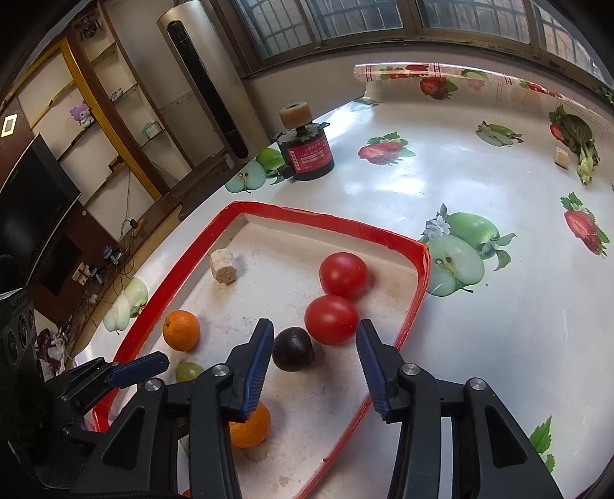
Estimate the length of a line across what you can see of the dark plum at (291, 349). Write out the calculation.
Physical size ~ 2.7 cm
Endpoints: (285, 328), (298, 371)
Size in the image = sqrt((298 - 285)**2 + (371 - 328)**2) = 45 px
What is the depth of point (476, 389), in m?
0.059
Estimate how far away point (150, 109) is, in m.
1.162
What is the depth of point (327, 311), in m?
0.127
